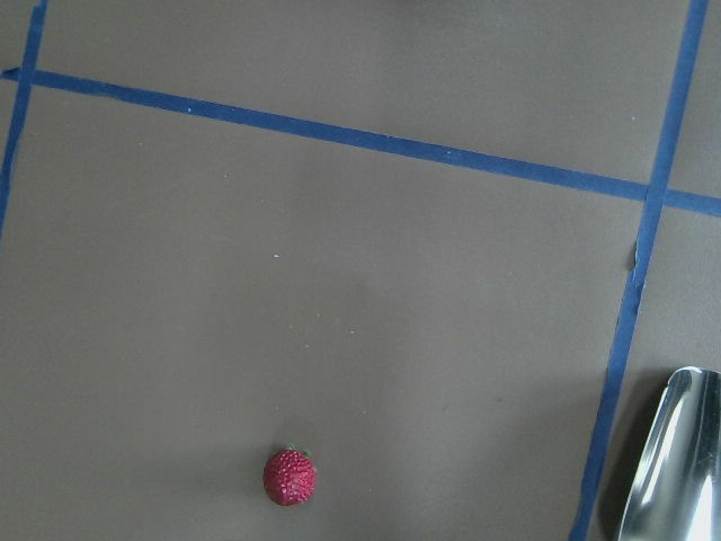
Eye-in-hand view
How far off is point (243, 135) from whoever took this picture? Answer: 32.4 cm
I want to know how far point (10, 484) is from the camera. Answer: 33.9 cm
please estimate depth for point (339, 112) Answer: 31.9 cm
From this vantage point, how far off is point (318, 121)? Answer: 32.0 cm
